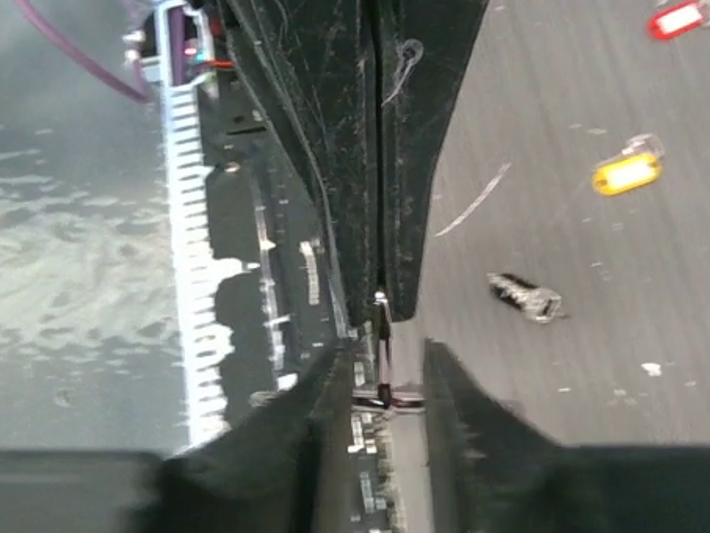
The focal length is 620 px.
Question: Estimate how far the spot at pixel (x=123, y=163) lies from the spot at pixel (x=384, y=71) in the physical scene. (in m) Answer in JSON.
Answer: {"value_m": 0.453}

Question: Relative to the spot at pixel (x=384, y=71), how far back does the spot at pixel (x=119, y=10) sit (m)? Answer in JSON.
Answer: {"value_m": 0.451}

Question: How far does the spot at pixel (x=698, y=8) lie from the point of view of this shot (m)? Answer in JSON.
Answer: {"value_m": 0.481}

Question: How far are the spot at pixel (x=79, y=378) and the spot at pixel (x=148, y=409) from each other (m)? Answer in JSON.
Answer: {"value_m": 0.060}

